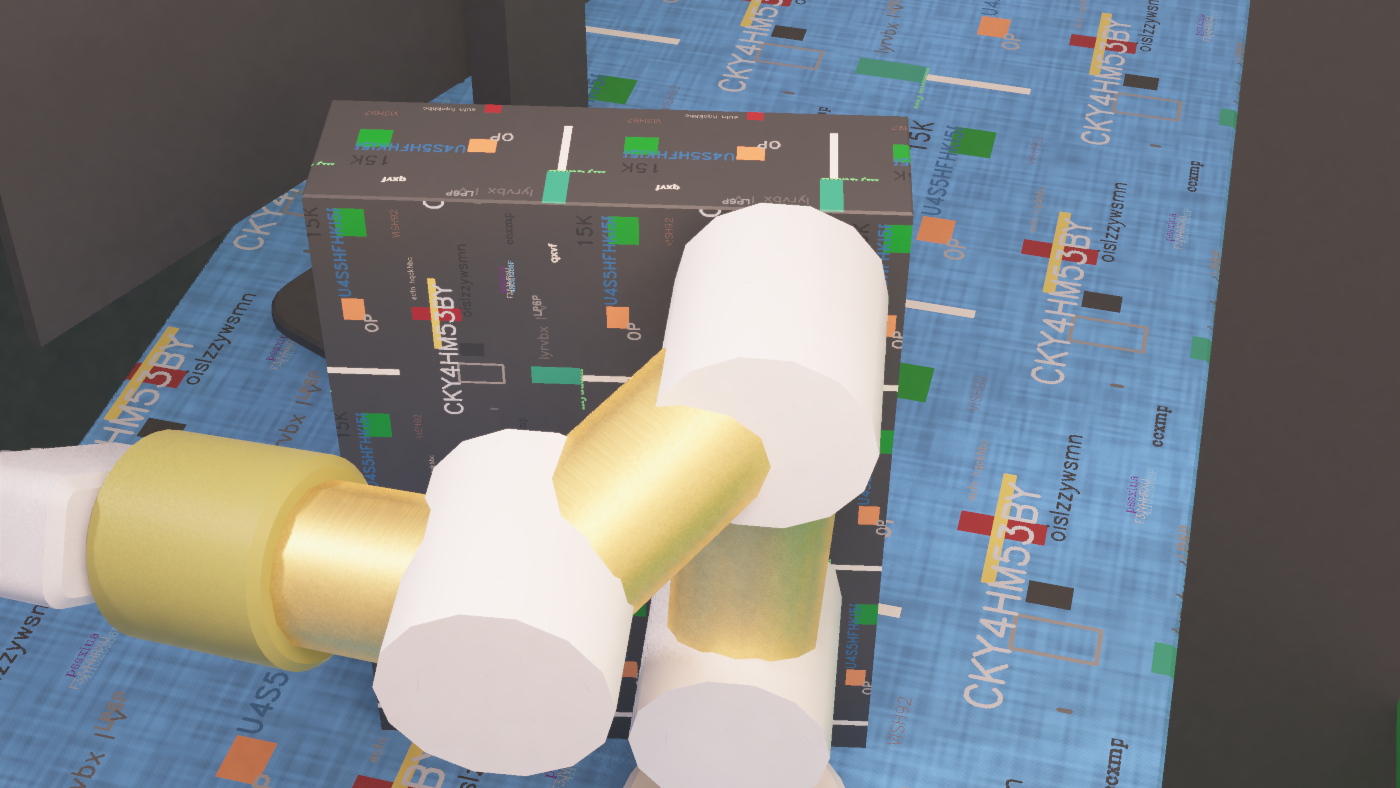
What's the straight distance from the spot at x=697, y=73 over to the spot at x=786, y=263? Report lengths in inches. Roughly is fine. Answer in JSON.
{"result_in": 25}
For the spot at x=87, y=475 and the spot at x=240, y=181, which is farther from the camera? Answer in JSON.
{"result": "spot at x=240, y=181"}
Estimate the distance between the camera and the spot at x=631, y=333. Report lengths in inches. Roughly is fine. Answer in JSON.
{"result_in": 29}
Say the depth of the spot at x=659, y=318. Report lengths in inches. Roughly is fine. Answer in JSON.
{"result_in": 28}
